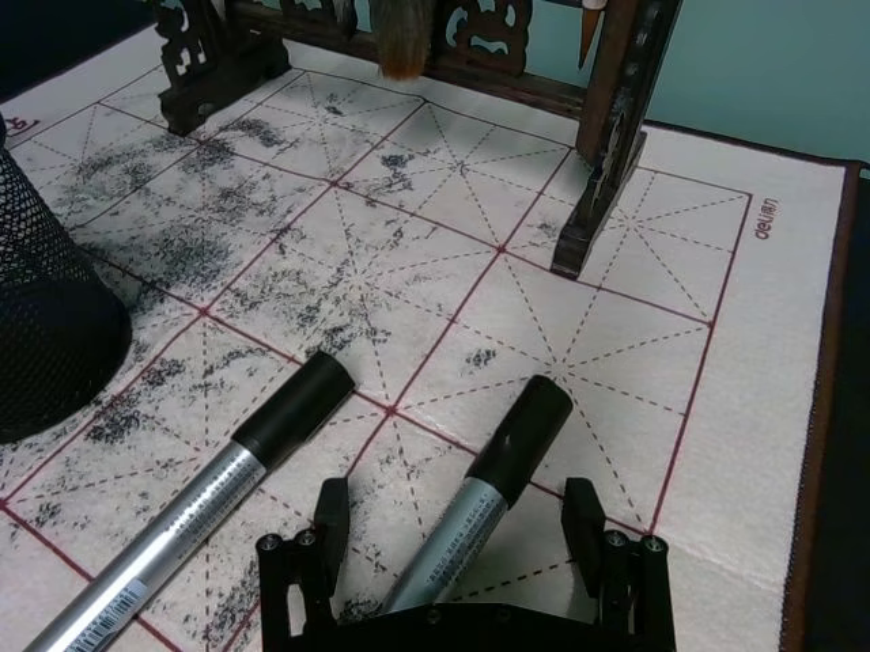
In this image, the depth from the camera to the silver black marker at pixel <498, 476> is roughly 17.0 cm.
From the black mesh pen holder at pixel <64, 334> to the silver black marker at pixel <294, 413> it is 8.8 cm.
